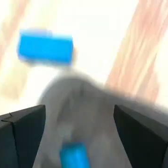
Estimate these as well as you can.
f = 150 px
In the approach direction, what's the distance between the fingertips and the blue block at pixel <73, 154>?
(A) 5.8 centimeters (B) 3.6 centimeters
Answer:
(B) 3.6 centimeters
